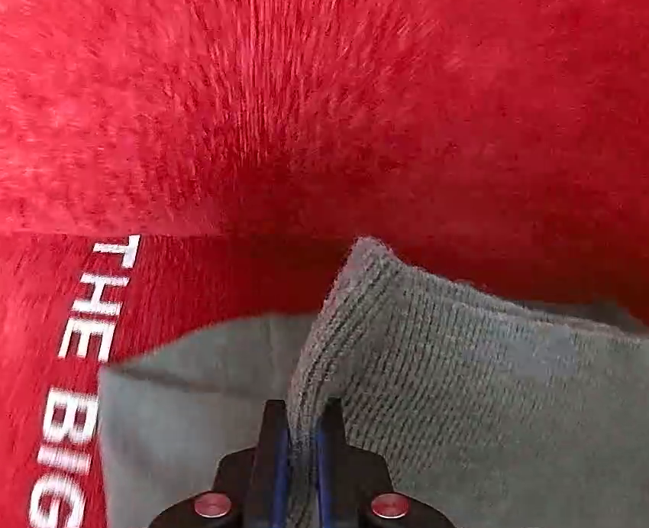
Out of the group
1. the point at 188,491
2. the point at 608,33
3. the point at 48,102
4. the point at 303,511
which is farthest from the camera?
the point at 188,491

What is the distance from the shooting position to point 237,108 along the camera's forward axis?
175 millimetres

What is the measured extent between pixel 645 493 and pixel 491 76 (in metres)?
0.224

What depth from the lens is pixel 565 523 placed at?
17.4cm

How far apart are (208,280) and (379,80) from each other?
0.533 ft

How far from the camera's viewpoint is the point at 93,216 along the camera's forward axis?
0.221 meters

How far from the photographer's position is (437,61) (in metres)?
0.161

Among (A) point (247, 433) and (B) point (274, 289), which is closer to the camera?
(A) point (247, 433)

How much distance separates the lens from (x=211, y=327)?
24.8 centimetres

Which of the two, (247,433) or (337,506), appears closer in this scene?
(337,506)

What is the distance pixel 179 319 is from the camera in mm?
261

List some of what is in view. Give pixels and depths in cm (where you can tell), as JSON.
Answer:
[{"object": "red cloth", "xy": [300, 37], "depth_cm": 15.6}, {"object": "garment", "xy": [567, 458]}]

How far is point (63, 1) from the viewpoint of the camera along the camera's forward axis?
14.6 cm

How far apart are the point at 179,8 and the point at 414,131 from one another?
103mm

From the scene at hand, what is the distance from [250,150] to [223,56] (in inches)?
1.70

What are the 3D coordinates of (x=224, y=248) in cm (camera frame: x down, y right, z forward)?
(-1.0, -6.2, 28.9)

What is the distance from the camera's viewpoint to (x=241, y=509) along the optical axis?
79 mm

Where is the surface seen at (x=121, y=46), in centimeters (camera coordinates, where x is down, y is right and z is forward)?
(-8.7, -7.9, 15.9)
